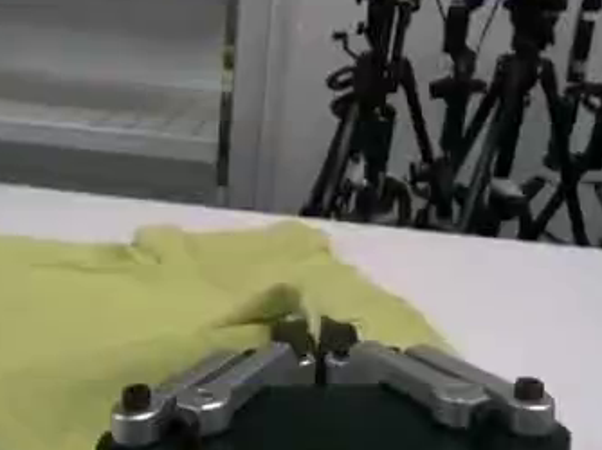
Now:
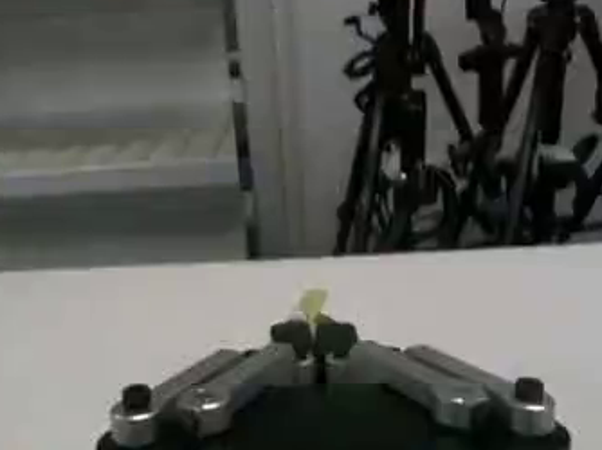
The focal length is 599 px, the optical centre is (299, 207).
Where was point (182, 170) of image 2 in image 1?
[165, 141]
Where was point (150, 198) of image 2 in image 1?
[126, 169]
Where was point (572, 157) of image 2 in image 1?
[519, 193]
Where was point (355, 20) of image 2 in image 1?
[343, 36]
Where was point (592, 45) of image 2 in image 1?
[549, 96]
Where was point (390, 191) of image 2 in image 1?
[353, 194]
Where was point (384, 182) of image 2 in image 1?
[346, 187]
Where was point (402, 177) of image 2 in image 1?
[364, 184]
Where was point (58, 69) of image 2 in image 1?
[60, 33]
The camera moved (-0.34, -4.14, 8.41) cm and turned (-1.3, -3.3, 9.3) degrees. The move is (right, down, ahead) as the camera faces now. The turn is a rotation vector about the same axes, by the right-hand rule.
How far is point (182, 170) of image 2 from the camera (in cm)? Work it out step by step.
In image 1: (165, 141)
Lens distortion: small
With the camera's turn undone = (165, 141) rotated by (1.3, 3.3, -9.3) degrees = (191, 148)
Disparity in y = 148 - 170 = -22 px
Pixels from centre = 148 - 207 = -59 px
Depth = (focal length * move down - pixels from centre * move ahead) / disparity = (599 * (-4.14) - (-59) * 8.41) / (-22) = (-2479.86 - (-496.19)) / (-22) = -1983.67 / (-22) = 90.2 cm
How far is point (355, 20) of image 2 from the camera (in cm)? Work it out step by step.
In image 1: (343, 36)
Lens distortion: small
With the camera's turn undone = (343, 36) rotated by (1.3, 3.3, -9.3) degrees = (348, 13)
Disparity in x = 348 - 355 = -7 px, too small to triangulate
Depth ≈ 103.6 cm
